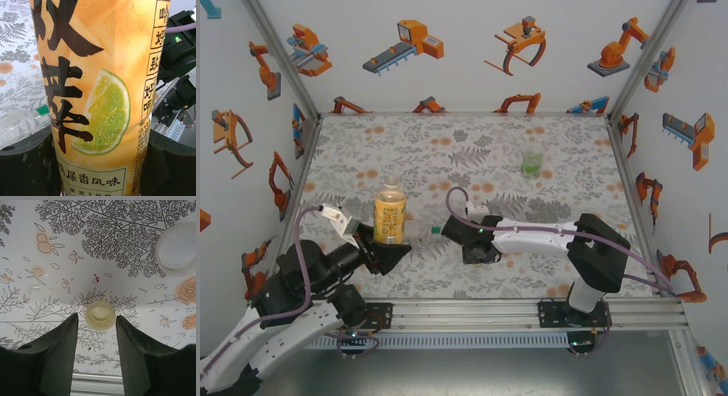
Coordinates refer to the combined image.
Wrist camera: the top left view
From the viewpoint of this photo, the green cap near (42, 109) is fourteen inches away.
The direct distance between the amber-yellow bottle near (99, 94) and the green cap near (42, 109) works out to thirteen inches.
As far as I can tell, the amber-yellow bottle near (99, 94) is two inches from the camera.
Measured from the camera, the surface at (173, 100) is twenty-two inches away.
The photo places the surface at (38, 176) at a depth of three inches.
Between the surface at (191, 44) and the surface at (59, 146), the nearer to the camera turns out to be the surface at (59, 146).
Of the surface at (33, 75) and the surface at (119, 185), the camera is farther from the surface at (33, 75).
